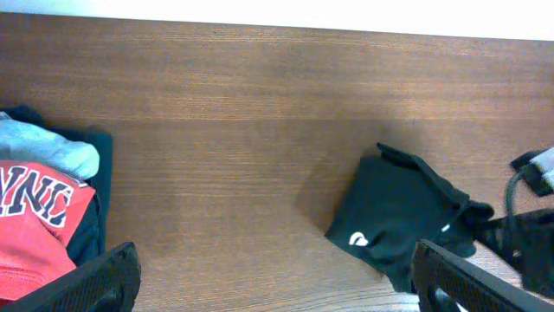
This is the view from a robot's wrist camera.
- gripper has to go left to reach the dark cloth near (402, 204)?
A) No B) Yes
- A)
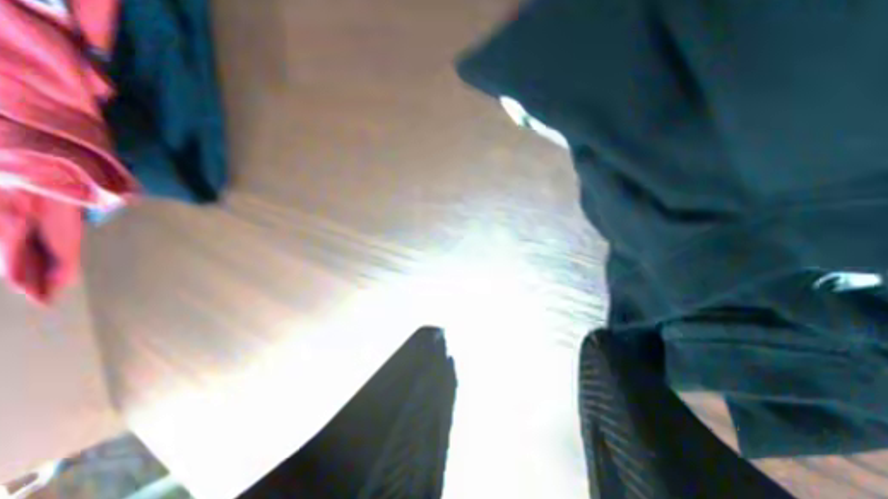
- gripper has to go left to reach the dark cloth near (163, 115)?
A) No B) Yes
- B)
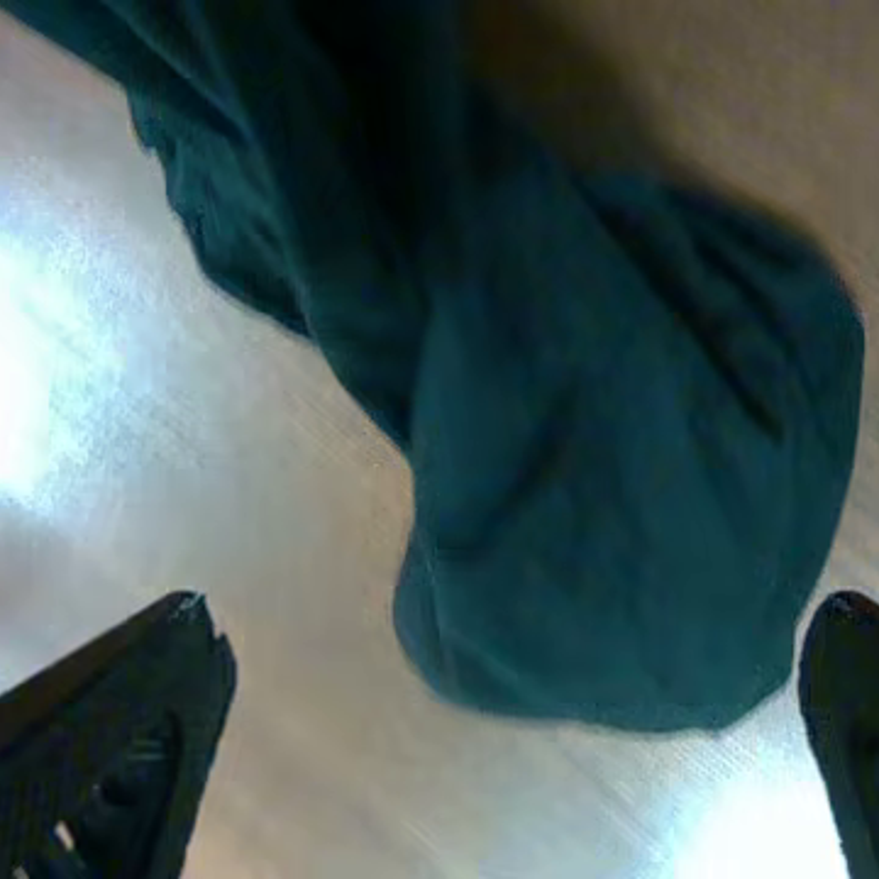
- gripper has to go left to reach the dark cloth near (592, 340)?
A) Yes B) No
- B)
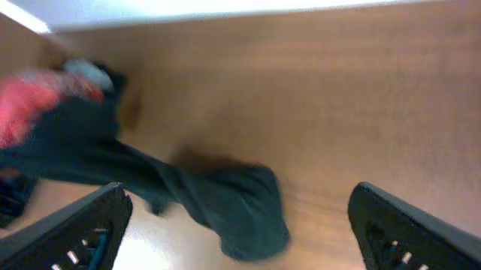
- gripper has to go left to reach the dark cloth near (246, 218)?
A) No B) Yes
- A)
